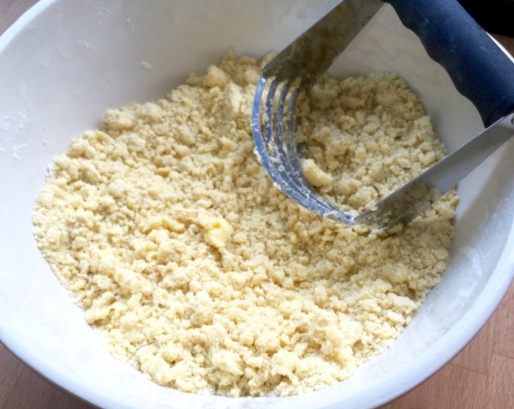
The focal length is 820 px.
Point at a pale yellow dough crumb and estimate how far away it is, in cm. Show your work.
Location: (240, 235)
Edge pixels: (40, 244), (450, 226)
Span in pixels = √((450 - 40)² + (244 - 226)²) = 410 px
Actual span ≈ 20.0 cm
Depth = focal length · actual span / span in pixels = 820 · 20.0 / 410 = 40.0 cm
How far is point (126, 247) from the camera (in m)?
0.404
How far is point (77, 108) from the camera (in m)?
0.426
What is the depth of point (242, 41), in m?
0.452
